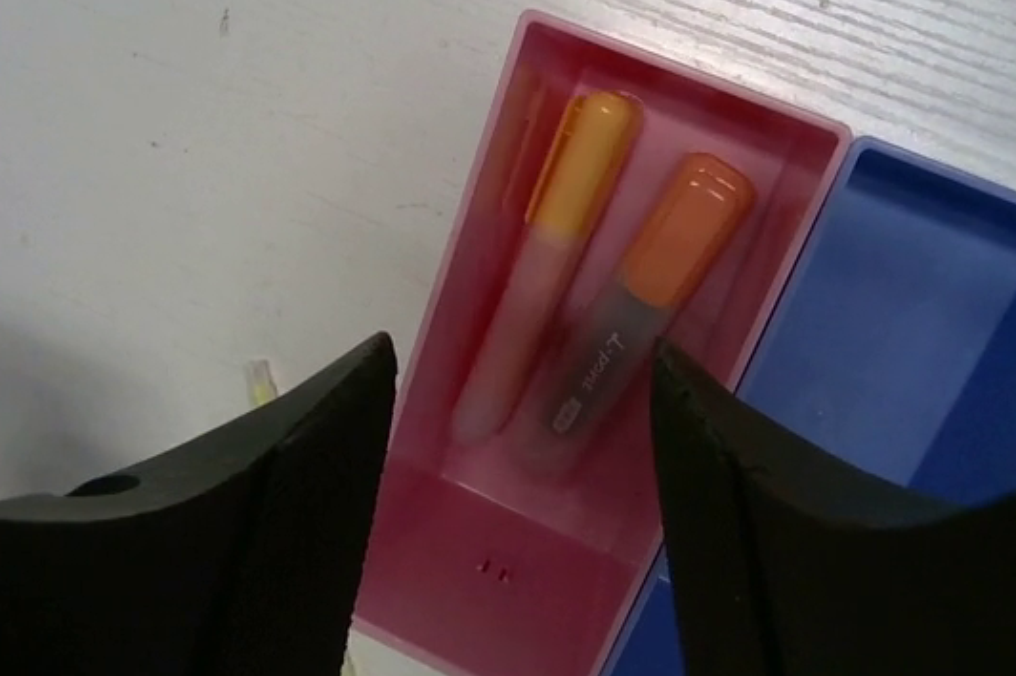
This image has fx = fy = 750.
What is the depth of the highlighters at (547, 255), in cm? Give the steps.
True span ≈ 12.0 cm
Edges: (472, 444), (613, 93)
Apparent span = √((613 − 472)² + (444 − 93)²) = 378 px
Distance = focal length × true span ÷ apparent span = 750 × 12.0 ÷ 378 = 23.8 cm
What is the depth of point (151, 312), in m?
0.286
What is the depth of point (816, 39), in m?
0.215
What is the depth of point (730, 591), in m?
0.083
